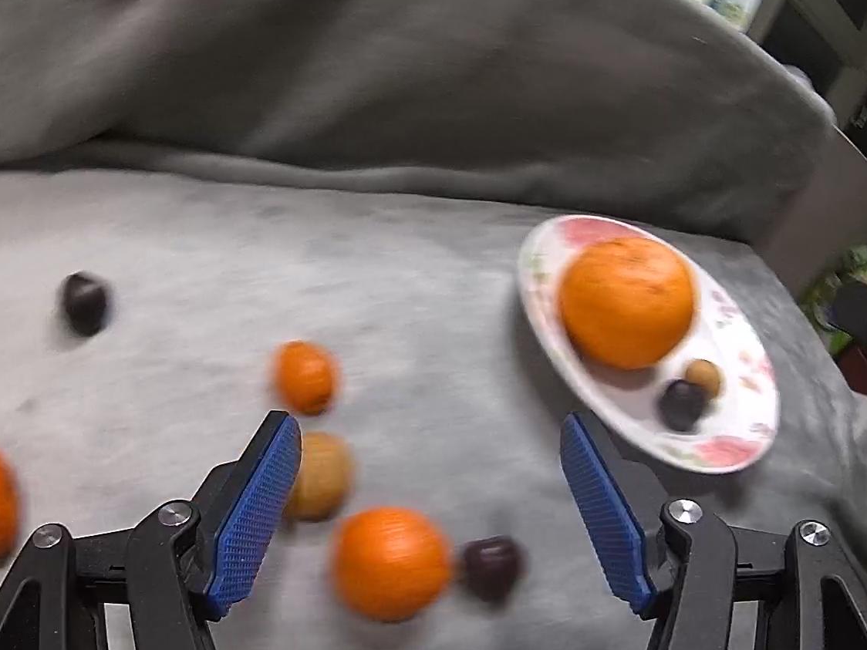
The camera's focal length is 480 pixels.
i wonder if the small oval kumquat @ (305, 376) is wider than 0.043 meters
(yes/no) no
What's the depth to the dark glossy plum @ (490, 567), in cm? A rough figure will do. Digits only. 14
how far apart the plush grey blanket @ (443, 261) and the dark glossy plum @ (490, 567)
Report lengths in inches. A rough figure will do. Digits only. 6
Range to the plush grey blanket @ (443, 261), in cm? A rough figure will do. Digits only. 26
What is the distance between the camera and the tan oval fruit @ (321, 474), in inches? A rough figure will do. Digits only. 5
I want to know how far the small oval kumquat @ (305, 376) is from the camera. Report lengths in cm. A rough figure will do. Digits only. 17
